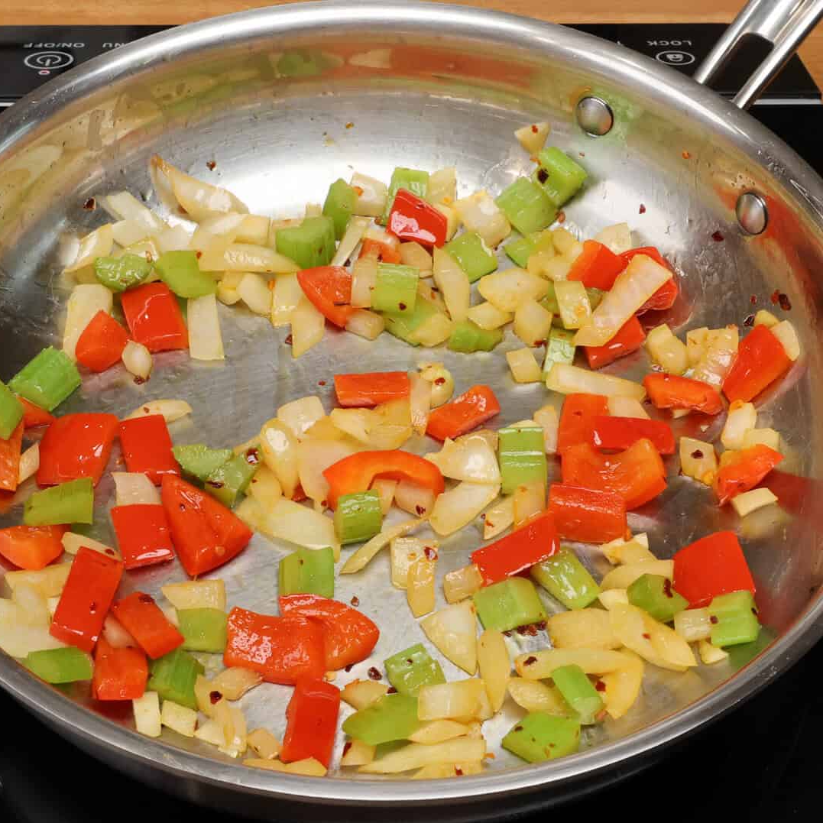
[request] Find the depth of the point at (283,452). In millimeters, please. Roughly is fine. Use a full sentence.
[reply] The point at (283,452) appears at a camera distance of 498 mm.
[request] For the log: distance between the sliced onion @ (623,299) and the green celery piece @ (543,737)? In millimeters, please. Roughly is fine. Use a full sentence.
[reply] The segment joining the sliced onion @ (623,299) and the green celery piece @ (543,737) has a length of 156 mm.
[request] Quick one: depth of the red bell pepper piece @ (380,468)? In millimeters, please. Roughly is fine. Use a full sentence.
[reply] The depth of the red bell pepper piece @ (380,468) is 489 mm.
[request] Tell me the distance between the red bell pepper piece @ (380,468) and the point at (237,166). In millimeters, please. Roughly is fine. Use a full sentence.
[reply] The 3D distance between the red bell pepper piece @ (380,468) and the point at (237,166) comes to 136 mm.
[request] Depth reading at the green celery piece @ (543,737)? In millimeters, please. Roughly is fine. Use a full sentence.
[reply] The distance between the lens and the green celery piece @ (543,737) is 432 mm.
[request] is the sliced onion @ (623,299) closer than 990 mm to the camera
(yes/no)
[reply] Yes
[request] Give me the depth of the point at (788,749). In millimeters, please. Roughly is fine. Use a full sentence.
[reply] Along the camera's viewing axis, the point at (788,749) is 437 mm out.
